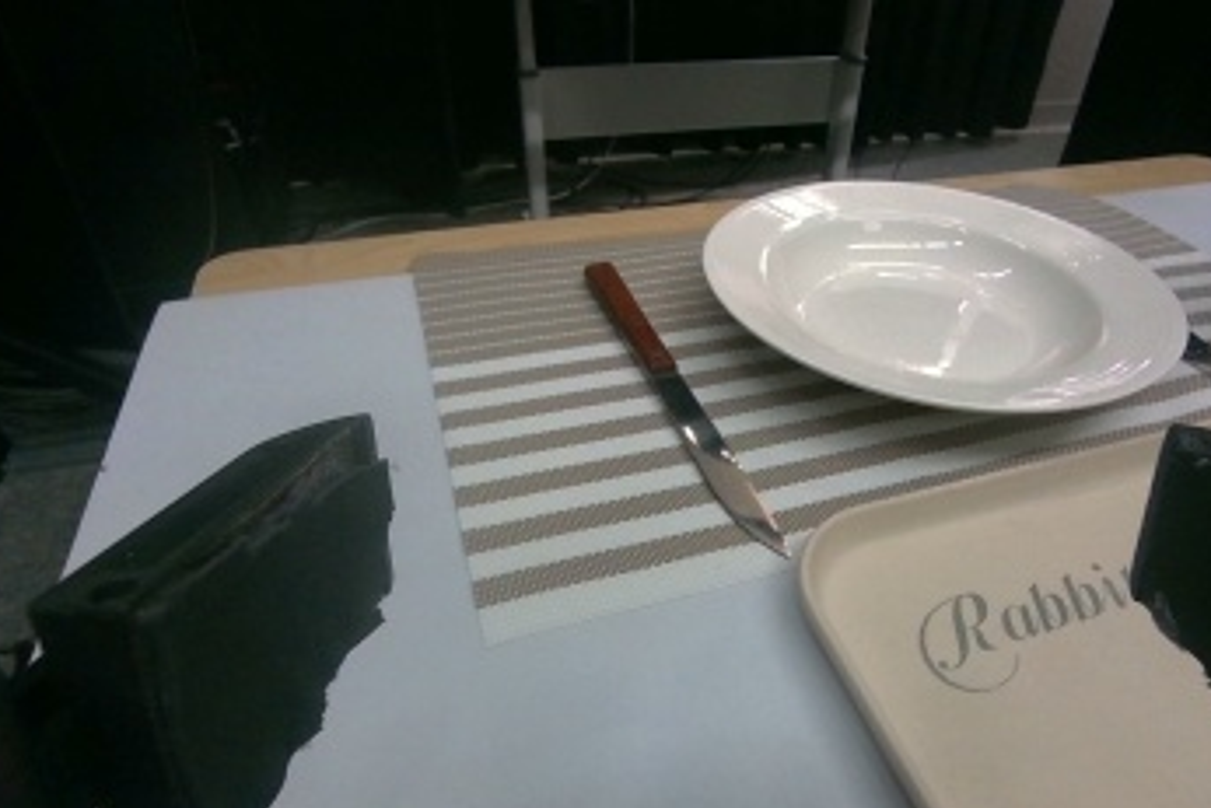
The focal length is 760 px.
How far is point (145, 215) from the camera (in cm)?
116.5
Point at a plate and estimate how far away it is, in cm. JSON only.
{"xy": [946, 292], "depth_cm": 39.3}
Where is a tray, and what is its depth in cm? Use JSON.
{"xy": [1030, 697], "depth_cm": 21.5}
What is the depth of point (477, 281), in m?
0.40
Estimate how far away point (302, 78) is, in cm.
165.5
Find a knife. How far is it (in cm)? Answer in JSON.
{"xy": [677, 397], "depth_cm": 31.6}
